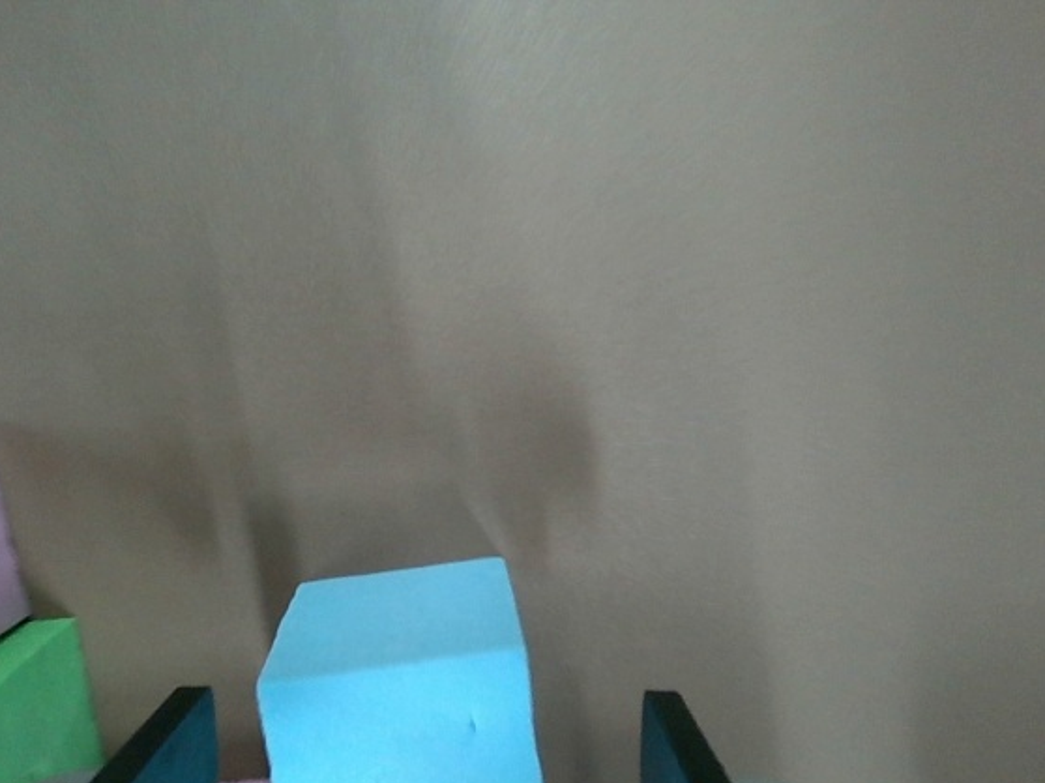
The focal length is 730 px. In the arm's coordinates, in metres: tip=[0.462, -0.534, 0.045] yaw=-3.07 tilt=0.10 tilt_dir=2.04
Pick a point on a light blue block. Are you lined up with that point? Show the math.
Light blue block: pixel (401, 740)
Spot straight below the gripper: (428, 732)
Error right in the picture ≈ -0.005 m
Error up in the picture ≈ 0.006 m
Picture right, in the arm's axes = (cos(yaw), sin(yaw)) = (cos(-3.07), sin(-3.07)) = (-0.997, -0.072)
Picture up, in the arm's axes = (-sin(yaw), cos(yaw)) = (0.072, -0.997)
Move = error right × picture right + error up × picture up = -0.005 × (-0.997, -0.072) + 0.006 × (0.072, -0.997) = (0.005, -0.006) m
New position = tip + move = (0.462, -0.534) + (0.005, -0.006) = (0.467, -0.540) m
Length of the move = √(0.005² + (-0.006)²) = 0.008 m
Lined up (within 0.02 m)? 0.008 < 0.02, so yes
